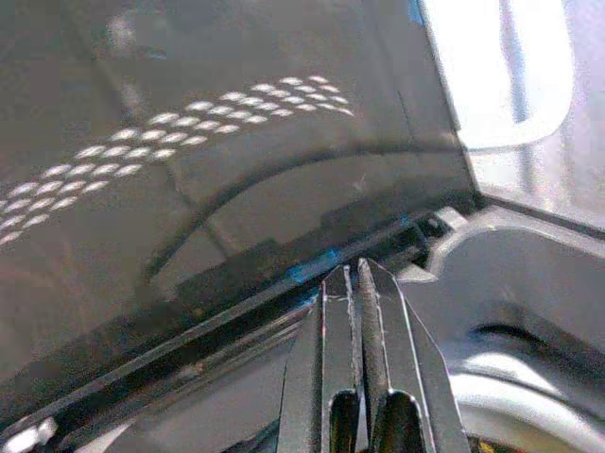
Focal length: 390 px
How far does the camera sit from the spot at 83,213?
roughly 22 cm

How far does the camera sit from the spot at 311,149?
roughly 25 cm

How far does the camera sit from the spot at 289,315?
roughly 27 cm

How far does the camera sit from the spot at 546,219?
roughly 26 cm

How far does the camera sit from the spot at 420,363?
roughly 7 cm

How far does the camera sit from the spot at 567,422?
roughly 29 cm

